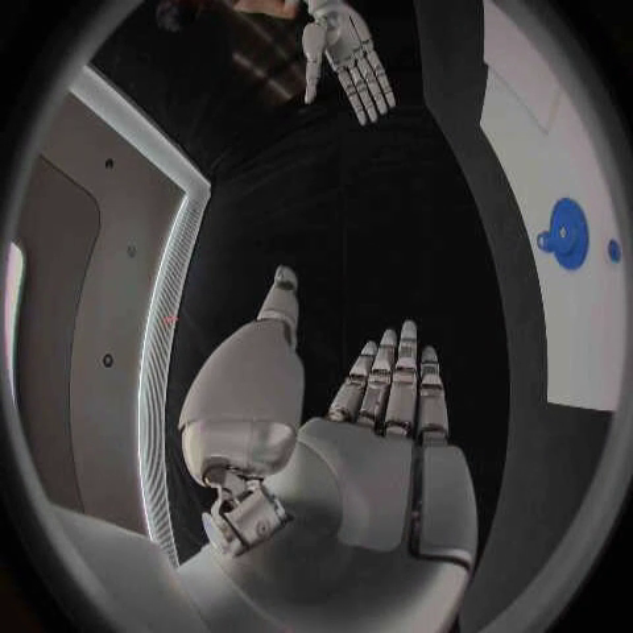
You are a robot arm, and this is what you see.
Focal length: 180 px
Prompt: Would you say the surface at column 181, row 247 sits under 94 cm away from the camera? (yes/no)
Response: No.

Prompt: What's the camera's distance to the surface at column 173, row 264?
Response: 123.7 cm.

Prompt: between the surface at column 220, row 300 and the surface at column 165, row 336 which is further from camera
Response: The surface at column 165, row 336.

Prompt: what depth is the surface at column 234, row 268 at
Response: 98.7 cm.

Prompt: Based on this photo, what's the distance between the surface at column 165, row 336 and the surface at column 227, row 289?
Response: 82.5 cm.

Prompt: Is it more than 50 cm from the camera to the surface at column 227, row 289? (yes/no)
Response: Yes.

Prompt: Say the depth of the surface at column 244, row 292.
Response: 89.1 cm.

